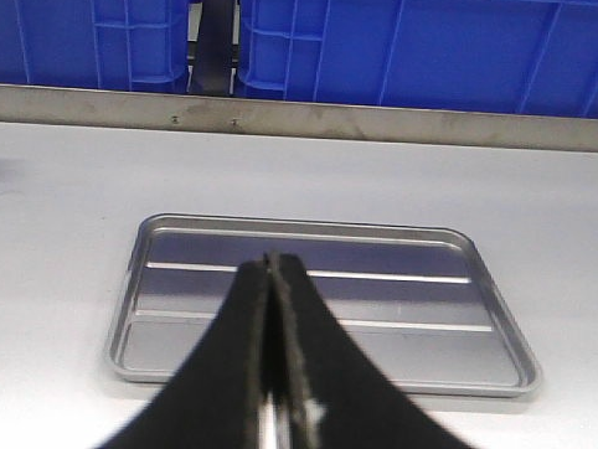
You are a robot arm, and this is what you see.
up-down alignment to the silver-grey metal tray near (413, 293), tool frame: Down: 16.5 centimetres.
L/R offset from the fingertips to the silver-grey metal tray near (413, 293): Right: 9.6 centimetres.
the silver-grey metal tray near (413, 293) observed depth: 40.0 centimetres.
